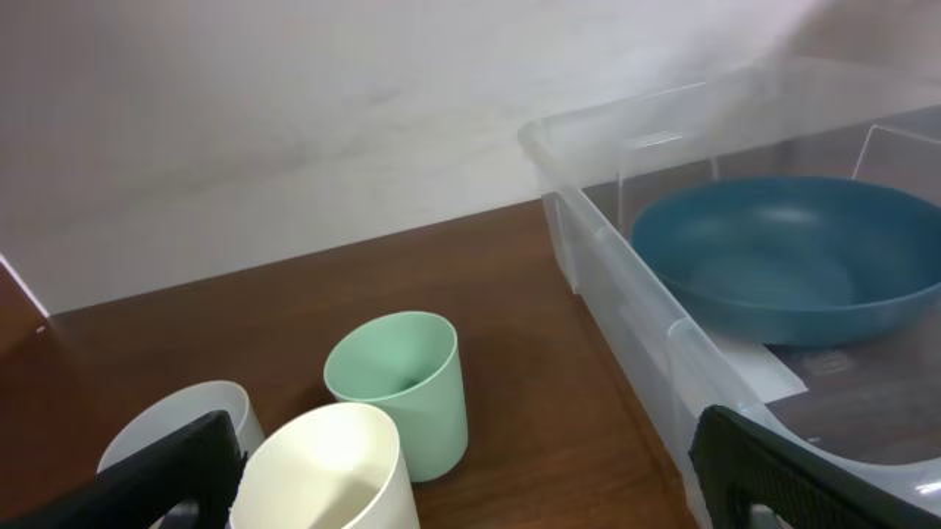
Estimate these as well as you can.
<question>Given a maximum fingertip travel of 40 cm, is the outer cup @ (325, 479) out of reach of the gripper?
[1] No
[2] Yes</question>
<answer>1</answer>
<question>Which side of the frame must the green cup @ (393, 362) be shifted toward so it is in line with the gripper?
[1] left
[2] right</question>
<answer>2</answer>
